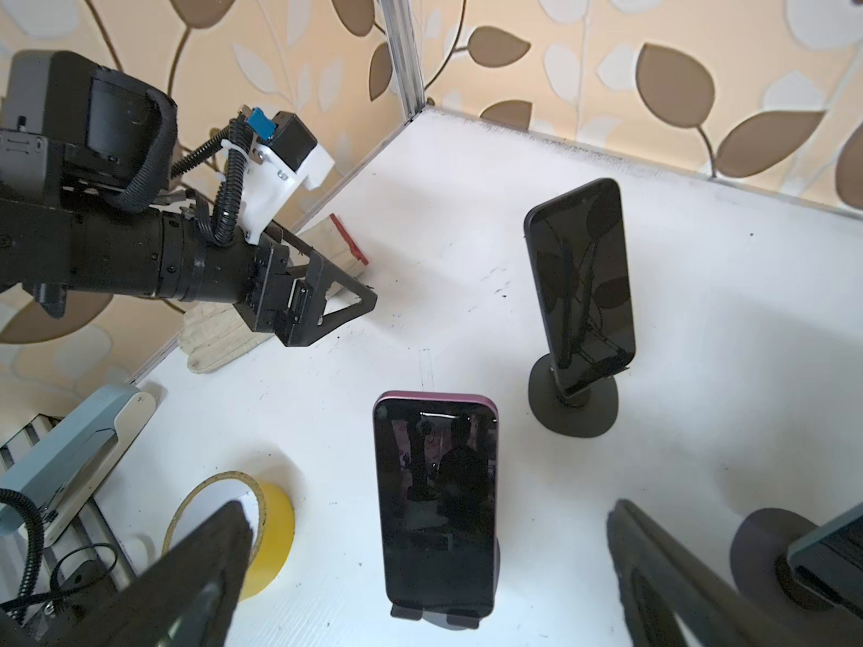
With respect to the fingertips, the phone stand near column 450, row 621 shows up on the right side of the frame.
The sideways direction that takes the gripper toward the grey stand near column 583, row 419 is right.
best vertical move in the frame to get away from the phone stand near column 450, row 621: up
